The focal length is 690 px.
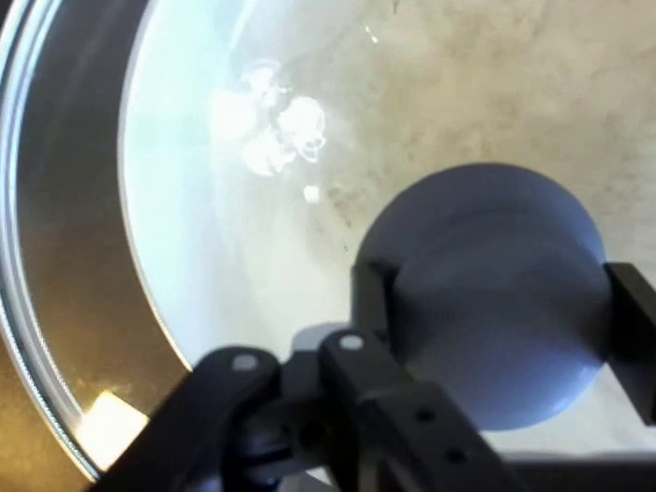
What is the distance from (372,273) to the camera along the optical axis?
6.19 inches

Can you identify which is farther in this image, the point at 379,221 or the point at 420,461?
the point at 379,221

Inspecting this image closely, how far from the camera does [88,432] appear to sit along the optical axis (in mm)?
214

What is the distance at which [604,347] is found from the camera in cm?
15.0

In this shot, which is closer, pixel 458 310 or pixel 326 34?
pixel 458 310

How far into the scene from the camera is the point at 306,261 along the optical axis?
306 millimetres

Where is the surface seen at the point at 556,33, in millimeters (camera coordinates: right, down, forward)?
(87, -81, 256)

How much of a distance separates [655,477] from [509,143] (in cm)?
20.2

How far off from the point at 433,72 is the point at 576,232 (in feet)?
0.447

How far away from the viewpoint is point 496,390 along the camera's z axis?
14.9cm

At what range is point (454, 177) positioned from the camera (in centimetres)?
16.1

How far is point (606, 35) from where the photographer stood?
0.833 ft

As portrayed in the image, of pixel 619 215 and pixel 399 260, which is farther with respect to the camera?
pixel 619 215

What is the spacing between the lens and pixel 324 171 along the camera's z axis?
0.961ft

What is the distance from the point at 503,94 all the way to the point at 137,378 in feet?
0.765

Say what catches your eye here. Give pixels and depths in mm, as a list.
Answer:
- dark knob (488,211): 152 mm
- lid (75,137): 311 mm

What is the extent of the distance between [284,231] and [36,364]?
124 millimetres

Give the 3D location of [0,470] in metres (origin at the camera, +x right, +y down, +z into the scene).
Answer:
(-0.185, 0.127, 0.402)
